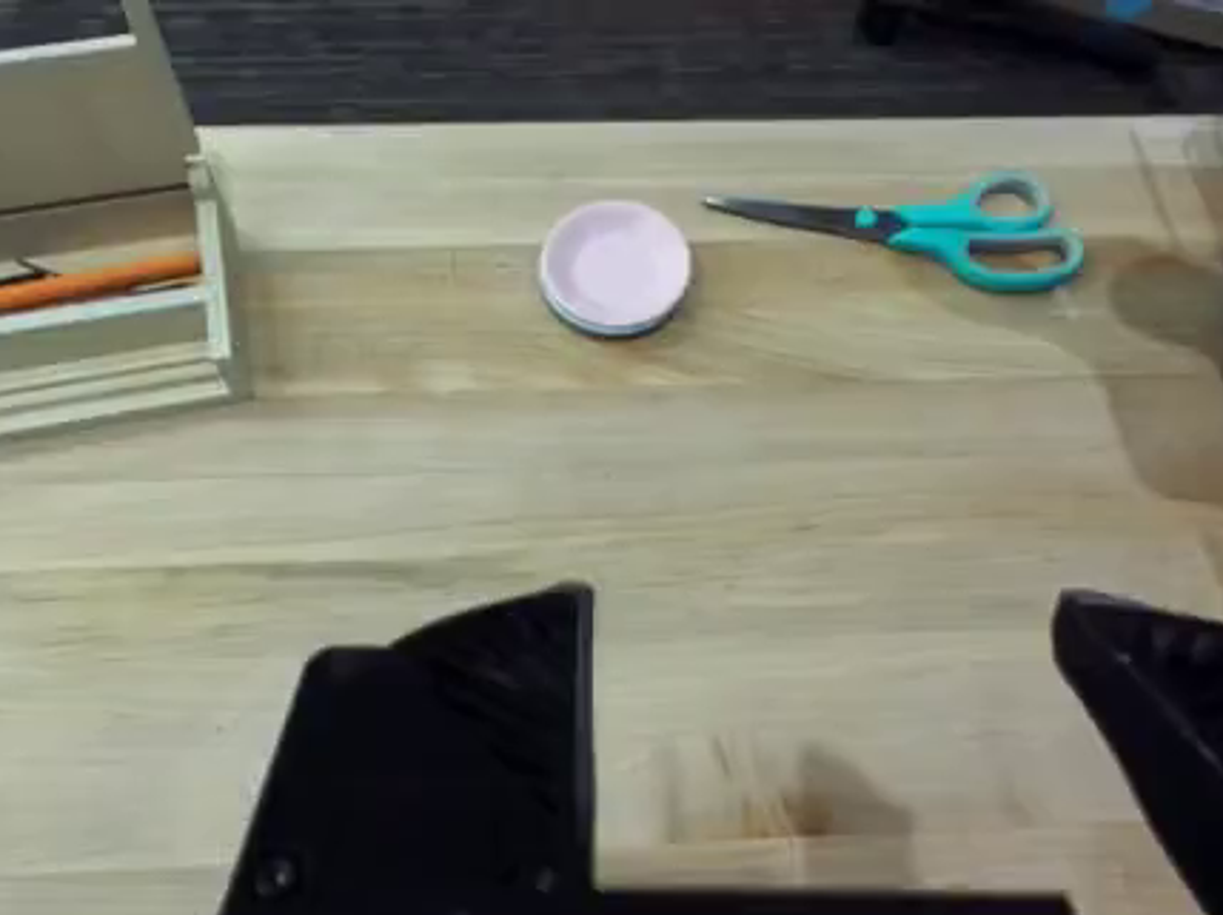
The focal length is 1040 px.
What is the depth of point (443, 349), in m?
0.552
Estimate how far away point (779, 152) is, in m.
0.609
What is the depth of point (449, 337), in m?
0.554
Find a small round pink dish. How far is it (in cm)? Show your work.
Location: (614, 252)
Opposite edges: (544, 245), (685, 292)
Size in pixels = sqrt((685 - 544)**2 + (292 - 245)**2) = 149 px
Real size ~ 8.1 cm
Distance from the camera = focal length * real size / size in pixels = 1040 * 8.1 / 149 = 56.5 cm
